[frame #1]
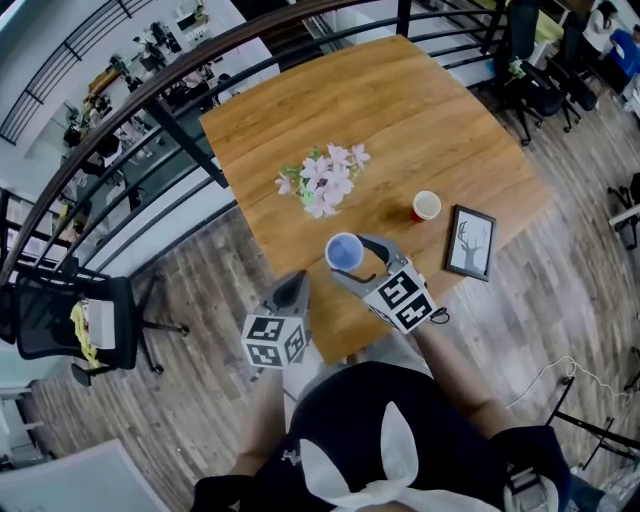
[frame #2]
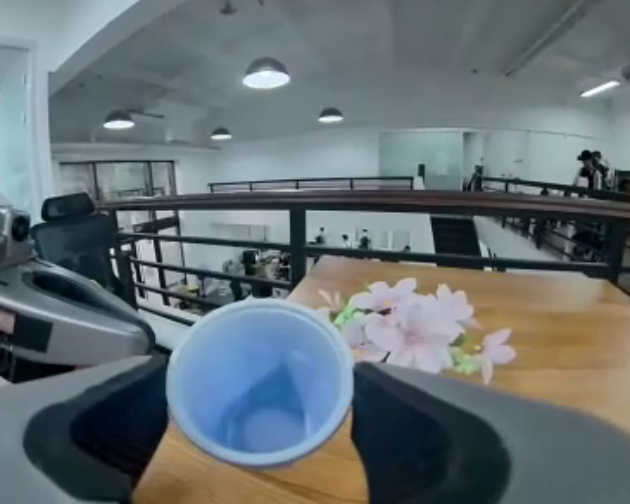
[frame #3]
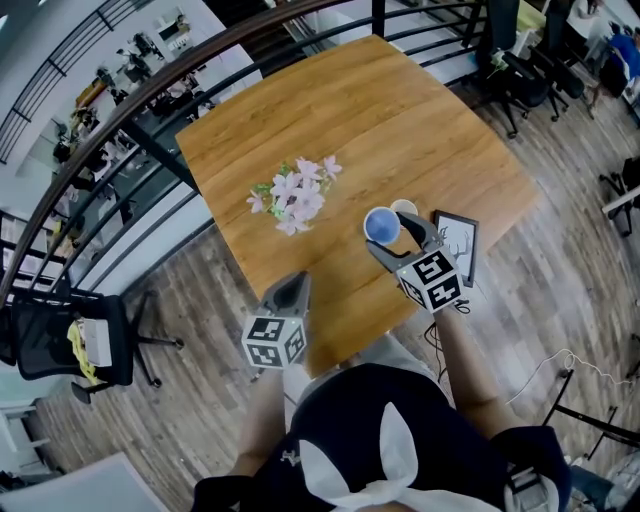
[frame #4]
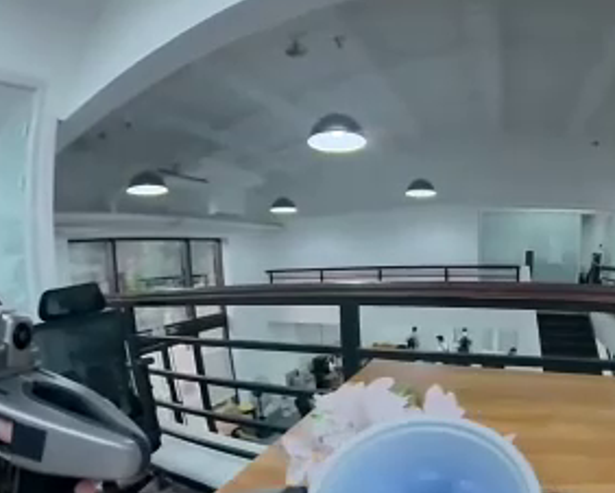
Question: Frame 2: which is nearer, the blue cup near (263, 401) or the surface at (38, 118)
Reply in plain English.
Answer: Checking the blue cup near (263, 401) against the surface at (38, 118), the one with less depth is the blue cup near (263, 401).

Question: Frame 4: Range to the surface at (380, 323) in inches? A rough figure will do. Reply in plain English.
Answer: Looking through the camera, the surface at (380, 323) is about 207in away.

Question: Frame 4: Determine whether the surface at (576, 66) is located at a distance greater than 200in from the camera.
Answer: no

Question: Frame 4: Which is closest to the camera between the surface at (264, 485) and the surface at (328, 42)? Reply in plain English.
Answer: Between the surface at (264, 485) and the surface at (328, 42), the lens is nearest to the surface at (264, 485).

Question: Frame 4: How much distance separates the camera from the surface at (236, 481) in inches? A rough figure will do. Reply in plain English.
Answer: The camera is separated from the surface at (236, 481) by 16in.

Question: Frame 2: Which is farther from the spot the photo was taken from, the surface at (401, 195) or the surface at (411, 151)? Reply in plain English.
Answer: Of the pair the surface at (401, 195) and the surface at (411, 151), the one farther out is the surface at (411, 151).

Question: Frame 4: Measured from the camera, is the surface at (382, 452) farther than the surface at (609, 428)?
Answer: no

